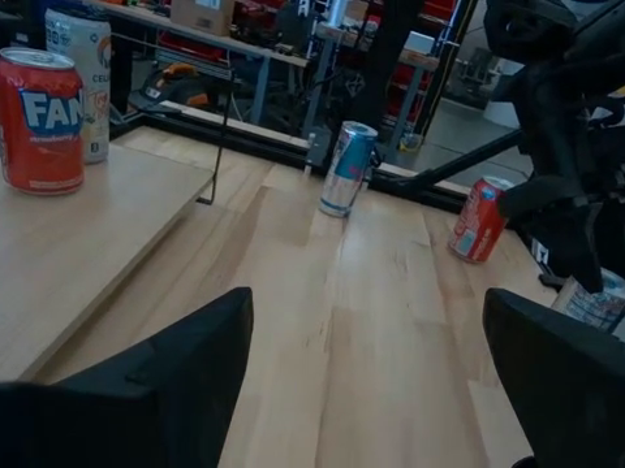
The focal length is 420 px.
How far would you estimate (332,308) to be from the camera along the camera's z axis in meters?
0.449

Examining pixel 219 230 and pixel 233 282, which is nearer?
pixel 233 282

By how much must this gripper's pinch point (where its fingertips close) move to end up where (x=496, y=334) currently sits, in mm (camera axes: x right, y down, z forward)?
(27, 4, -10)

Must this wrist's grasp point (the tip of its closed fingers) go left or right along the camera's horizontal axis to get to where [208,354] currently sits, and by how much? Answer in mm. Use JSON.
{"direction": "left", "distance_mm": 35}

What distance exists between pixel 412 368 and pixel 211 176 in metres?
0.344

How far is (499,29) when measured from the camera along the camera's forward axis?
0.380 m

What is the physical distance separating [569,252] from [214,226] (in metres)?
0.391

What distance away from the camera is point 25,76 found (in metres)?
0.360

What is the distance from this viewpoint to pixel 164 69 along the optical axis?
2891mm

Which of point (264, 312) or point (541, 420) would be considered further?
point (264, 312)

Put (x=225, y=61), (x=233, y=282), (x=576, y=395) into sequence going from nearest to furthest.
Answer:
(x=576, y=395) → (x=233, y=282) → (x=225, y=61)

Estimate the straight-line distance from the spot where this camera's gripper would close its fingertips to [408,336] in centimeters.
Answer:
35.3

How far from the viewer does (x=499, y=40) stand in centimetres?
38.4

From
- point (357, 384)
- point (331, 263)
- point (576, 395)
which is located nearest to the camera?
point (576, 395)

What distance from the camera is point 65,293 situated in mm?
318

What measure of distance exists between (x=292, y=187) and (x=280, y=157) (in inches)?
4.35

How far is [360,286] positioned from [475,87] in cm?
466.0

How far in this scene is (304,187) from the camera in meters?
0.717

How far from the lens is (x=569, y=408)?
73mm

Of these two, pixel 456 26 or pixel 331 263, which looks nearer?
pixel 331 263

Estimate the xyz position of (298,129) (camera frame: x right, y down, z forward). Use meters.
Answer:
(-0.104, -0.836, 3.391)

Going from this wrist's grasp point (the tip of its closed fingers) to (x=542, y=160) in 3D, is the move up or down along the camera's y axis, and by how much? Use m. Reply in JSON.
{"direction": "up", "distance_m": 0.086}

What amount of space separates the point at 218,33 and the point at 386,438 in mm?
3202

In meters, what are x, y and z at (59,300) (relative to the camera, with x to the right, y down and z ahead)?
(-0.180, 0.048, 0.310)

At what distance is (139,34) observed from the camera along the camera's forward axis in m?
3.252

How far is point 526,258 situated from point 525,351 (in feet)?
2.245

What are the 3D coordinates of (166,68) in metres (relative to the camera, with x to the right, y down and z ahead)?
(-1.046, -1.191, 3.094)
